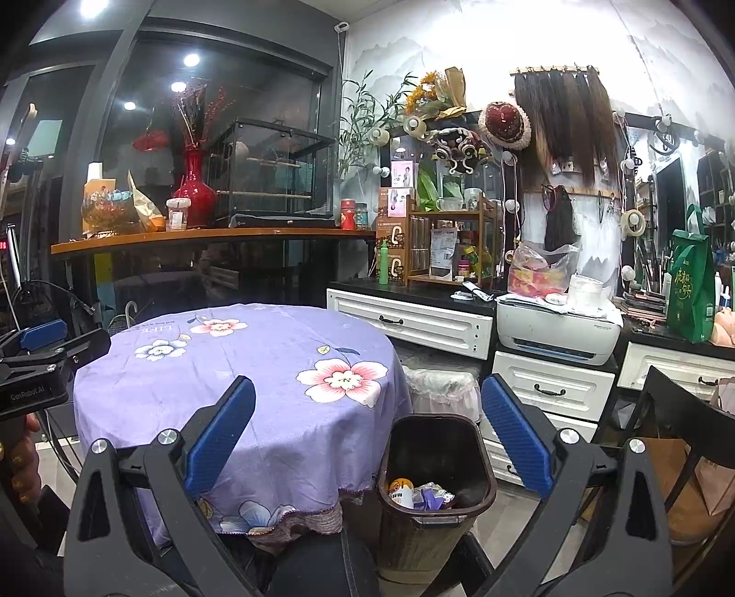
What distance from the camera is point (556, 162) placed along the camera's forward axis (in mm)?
909

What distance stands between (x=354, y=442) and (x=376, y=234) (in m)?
1.208

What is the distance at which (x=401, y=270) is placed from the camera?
138.5 centimetres

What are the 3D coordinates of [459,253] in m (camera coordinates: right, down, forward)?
(0.392, -0.186, 1.161)

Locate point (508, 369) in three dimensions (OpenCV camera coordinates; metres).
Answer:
(0.463, 0.240, 0.829)

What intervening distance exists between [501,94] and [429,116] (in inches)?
15.97

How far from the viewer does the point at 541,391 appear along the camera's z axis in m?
0.754

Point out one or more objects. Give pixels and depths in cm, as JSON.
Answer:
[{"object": "dark brown plastic trash bin", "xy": [478, 494], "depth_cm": 42.8}]

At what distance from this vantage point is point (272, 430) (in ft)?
1.042

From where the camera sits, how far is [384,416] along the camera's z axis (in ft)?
1.524

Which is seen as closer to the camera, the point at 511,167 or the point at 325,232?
the point at 511,167

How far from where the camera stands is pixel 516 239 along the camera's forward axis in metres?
1.045

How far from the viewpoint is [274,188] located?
54.70 inches

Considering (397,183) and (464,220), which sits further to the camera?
(397,183)

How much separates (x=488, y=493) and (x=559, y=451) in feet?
1.500

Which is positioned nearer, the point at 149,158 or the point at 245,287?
the point at 149,158

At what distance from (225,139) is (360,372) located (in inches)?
52.04

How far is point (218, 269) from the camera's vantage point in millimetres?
2158
